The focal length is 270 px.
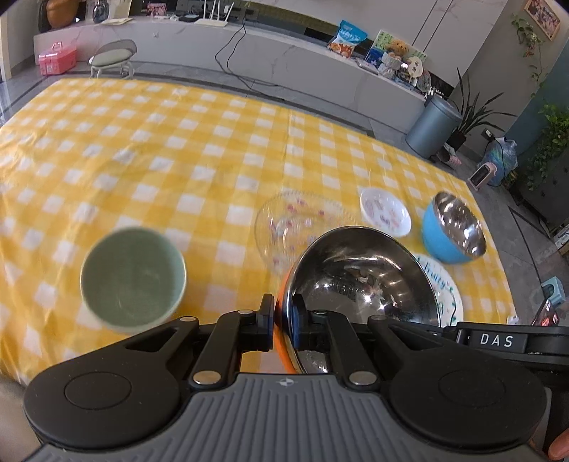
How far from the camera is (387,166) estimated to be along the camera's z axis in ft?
1.654

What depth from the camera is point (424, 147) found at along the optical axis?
4.973ft

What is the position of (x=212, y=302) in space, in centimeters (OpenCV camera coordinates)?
(-7.3, 6.4, 25.3)

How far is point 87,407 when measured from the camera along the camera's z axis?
3.8cm

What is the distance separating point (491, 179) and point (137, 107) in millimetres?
2490

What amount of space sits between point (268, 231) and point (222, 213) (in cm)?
6.0

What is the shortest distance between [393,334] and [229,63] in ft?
5.700

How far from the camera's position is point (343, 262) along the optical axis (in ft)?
0.613

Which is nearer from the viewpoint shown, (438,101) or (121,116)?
(121,116)

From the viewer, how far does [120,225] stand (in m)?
0.264

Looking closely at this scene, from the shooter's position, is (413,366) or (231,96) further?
(231,96)

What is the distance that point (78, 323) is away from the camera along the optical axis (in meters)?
0.190

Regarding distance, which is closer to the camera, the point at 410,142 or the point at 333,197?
the point at 333,197

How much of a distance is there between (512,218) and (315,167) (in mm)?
2316

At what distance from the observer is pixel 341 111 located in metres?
1.526

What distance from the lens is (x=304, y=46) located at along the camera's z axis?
1.303 metres

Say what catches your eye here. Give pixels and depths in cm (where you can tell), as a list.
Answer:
- yellow checked tablecloth (177, 149): 35.8 cm
- clear glass plate (295, 220)
- phone (549, 312)
- blue steel bowl (453, 231)
- grey bin (432, 127): 140.2 cm
- green ceramic bowl (133, 277): 22.6 cm

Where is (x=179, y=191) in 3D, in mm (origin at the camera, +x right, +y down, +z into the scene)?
(-136, -58, 316)
